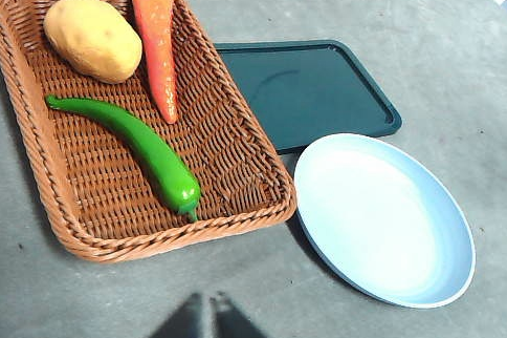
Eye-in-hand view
### Considering the location of the wicker basket at (x=65, y=212), what displacement along the camera's left/right, up/down and forward/back would the pepper at (x=135, y=147) need to reach it? In millimetres, please. Count left and down and forward as positive. Answer in JSON.
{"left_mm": 32, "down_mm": 55, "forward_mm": -89}

### Does the potato have a width smaller than 200 mm? Answer in JSON.
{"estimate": true}

### Relative to the pepper at (x=135, y=147), how far left/right, up/down and forward/back is the potato at (x=92, y=38), using the camera's directions? In millimetres, please. Positive means left and down and forward. Answer in JSON.
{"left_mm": 39, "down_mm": -96, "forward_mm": 12}

